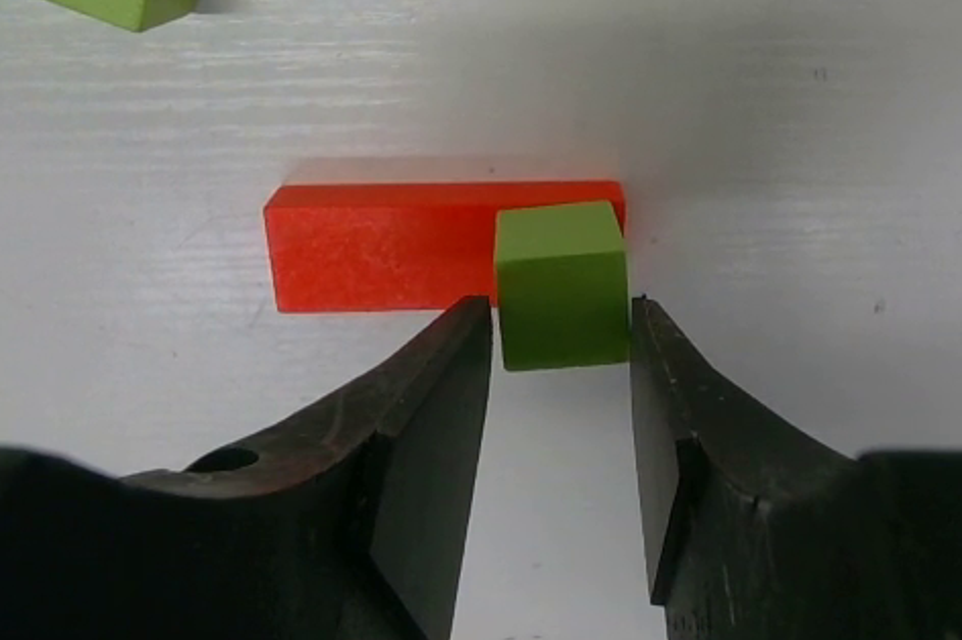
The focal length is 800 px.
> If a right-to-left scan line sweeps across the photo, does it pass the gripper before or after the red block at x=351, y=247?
before
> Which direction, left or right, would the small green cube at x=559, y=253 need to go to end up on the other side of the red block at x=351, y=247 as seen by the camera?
left
